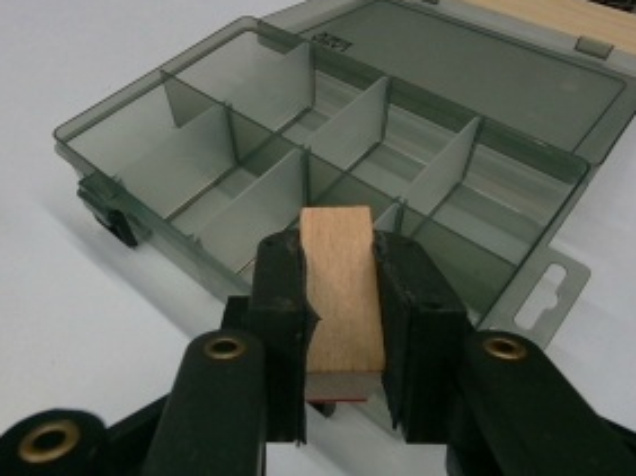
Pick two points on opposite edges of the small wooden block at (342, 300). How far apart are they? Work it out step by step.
Physical size ≈ 3.4 cm
Edges: (339, 209), (347, 401)
Size in the image = √((347 - 339)² + (401 - 209)²) = 192 px
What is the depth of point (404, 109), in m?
0.24
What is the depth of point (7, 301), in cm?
21.6
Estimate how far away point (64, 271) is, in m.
0.22
